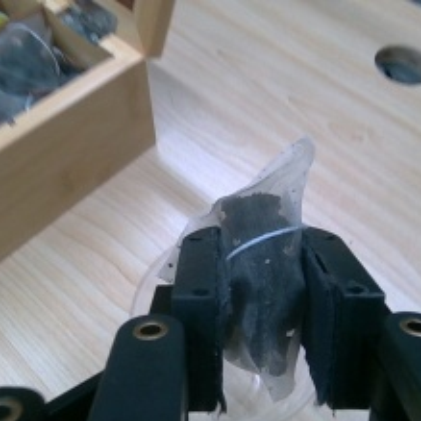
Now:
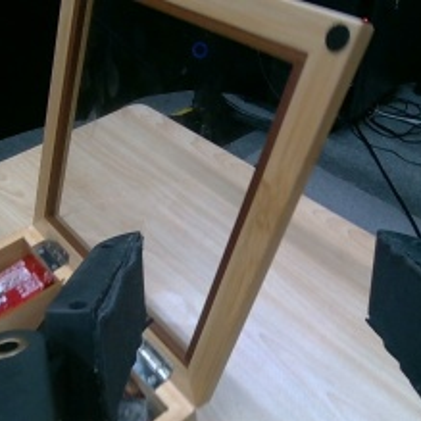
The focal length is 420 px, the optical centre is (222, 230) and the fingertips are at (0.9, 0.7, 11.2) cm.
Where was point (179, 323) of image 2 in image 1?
out of view
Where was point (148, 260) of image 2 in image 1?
out of view
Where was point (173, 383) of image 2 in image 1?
[118, 36]
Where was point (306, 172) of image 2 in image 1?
out of view
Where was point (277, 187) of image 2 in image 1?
out of view
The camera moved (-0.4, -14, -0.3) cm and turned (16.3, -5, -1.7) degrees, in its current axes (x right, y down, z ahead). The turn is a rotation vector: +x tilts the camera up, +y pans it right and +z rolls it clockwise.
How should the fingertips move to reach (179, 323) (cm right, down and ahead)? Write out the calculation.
Match in image 1: out of view, so can't triangulate
Estimated depth: about 26.9 cm
Right of the camera = (x - centre x) * depth / focal length = (179 - 222) * 26.9 / 420 = -2.8 cm
Down from the camera = (y - centre y) * depth / focal length = (323 - 230) * 26.9 / 420 = 6.0 cm
Offset = (right, down, depth) - fingertips = (-2.8, 6.0, 26.9) - (0.9, 0.7, 11.2) = (-3.7, 5.3, 15.7) cm
Between the fingers? no
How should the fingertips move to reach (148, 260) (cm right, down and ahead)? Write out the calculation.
Match in image 1: out of view, so can't triangulate
Estimated depth: about 28.4 cm
Right of the camera = (x - centre x) * depth / focal length = (148 - 222) * 28.4 / 420 = -5.0 cm
Down from the camera = (y - centre y) * depth / focal length = (260 - 230) * 28.4 / 420 = 2.0 cm
Offset = (right, down, depth) - fingertips = (-5.0, 2.0, 28.4) - (0.9, 0.7, 11.2) = (-5.9, 1.3, 17.2) cm
Between the fingers? no
